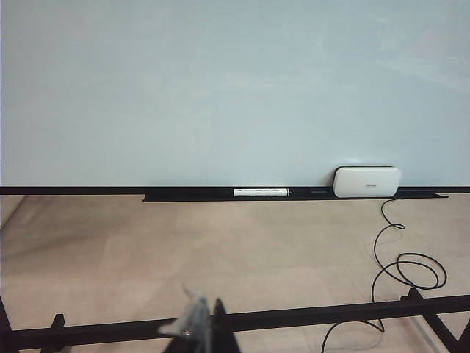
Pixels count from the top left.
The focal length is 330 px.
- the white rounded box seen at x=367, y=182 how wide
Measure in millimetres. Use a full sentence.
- The white rounded box seen at x=367, y=182 has a width of 61 millimetres.
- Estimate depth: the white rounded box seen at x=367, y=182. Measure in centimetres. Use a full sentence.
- The camera sees the white rounded box seen at x=367, y=182 at a depth of 64.1 centimetres.
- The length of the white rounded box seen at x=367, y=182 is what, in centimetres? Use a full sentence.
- A ruler laid along the white rounded box seen at x=367, y=182 would read about 13.2 centimetres.
